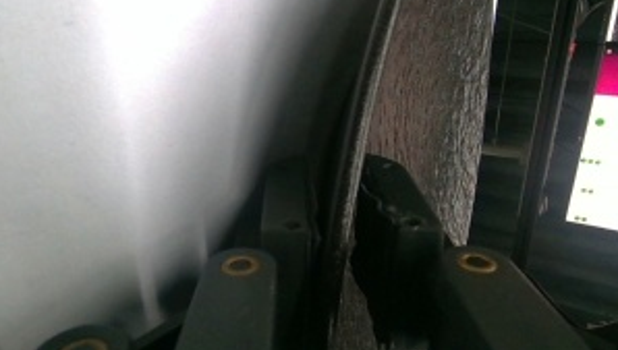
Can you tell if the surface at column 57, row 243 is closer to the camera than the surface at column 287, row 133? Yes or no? yes
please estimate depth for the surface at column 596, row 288 72.0 inches
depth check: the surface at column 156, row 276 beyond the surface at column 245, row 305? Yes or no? yes
